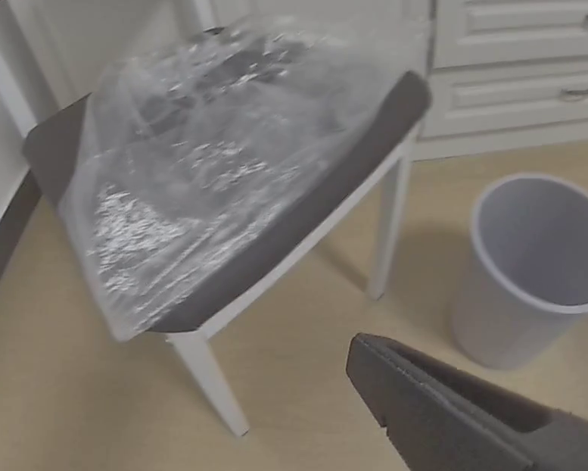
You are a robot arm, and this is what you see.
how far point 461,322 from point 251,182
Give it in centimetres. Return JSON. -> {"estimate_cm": 50.4}
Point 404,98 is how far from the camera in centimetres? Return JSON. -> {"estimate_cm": 39.5}
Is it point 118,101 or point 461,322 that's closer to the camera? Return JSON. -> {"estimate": "point 118,101"}
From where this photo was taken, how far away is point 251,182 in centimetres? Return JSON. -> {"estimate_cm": 28.3}
